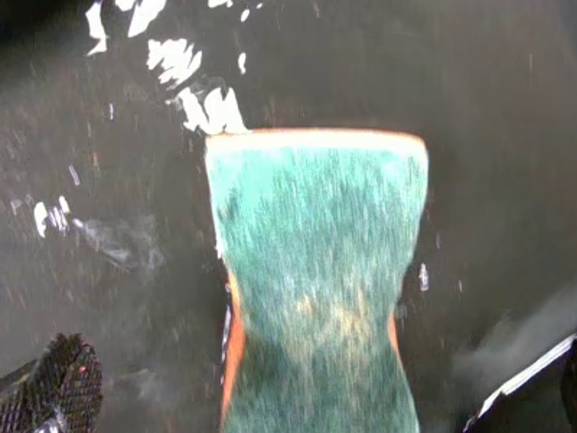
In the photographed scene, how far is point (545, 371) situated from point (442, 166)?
0.077 meters

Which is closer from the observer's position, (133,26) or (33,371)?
(33,371)

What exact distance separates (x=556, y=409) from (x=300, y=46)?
5.24 inches

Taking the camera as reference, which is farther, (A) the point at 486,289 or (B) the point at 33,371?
(A) the point at 486,289

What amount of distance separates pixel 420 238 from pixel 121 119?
94mm

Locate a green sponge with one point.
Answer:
(319, 272)

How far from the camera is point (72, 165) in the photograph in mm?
133

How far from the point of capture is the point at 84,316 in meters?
0.139

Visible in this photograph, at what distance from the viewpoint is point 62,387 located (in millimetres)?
88

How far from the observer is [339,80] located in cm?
13.6

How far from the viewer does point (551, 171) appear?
144 mm

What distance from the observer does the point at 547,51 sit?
0.458 feet

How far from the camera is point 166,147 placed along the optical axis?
0.135 metres

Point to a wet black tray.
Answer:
[563, 111]

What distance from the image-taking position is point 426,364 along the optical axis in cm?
14.9

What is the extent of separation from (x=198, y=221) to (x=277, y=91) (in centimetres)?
4.4

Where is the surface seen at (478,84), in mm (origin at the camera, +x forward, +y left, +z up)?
(139, -59, 41)

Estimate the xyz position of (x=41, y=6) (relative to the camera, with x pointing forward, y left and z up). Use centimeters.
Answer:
(12.3, 6.3, 5.4)
